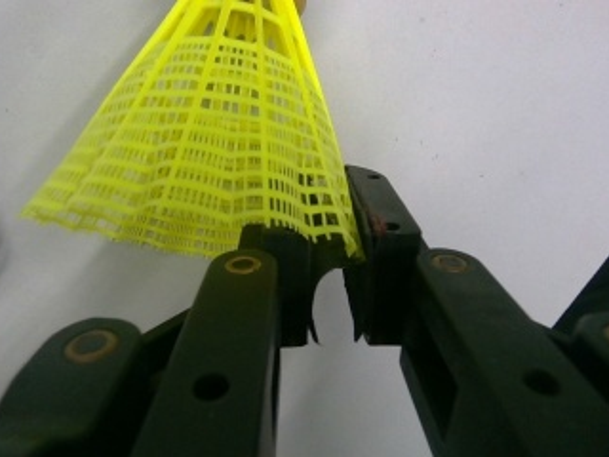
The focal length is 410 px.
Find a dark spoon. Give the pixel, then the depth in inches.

I don't see the dark spoon anywhere in the frame.

Which has the lower depth value, the spot at pixel (282,101) or the spot at pixel (604,248)?

the spot at pixel (282,101)

Where in the image do you see the yellow shuttlecock, and how far from the camera (in inches)?

(214,143), 3 inches

